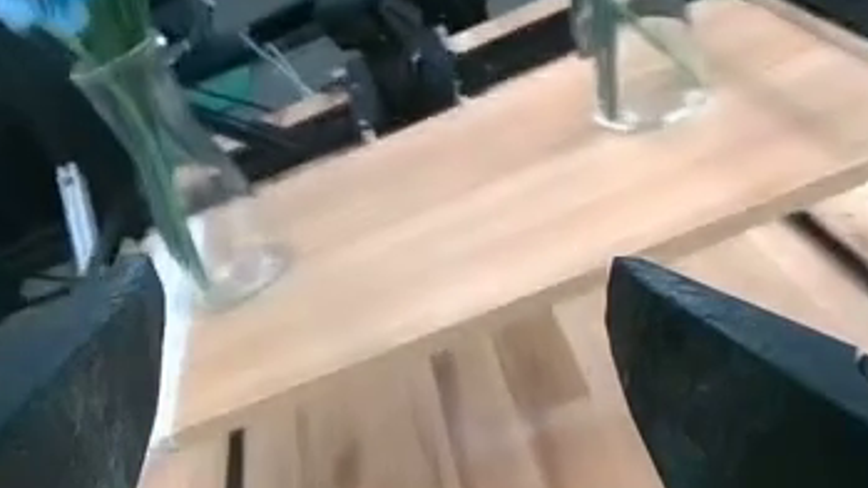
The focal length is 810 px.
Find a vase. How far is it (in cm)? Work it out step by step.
Location: (195, 187)
Opposite edges: (142, 194), (225, 150)
Span in pixels = sqrt((225 - 142)^2 + (194 - 150)^2) = 94 px
Real span: about 4.8 cm
Distance = focal length * real span / span in pixels = 810 * 4.8 / 94 = 41.4 cm
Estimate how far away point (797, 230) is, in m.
0.51
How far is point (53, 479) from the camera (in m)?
0.07
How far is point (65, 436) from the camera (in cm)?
7.3
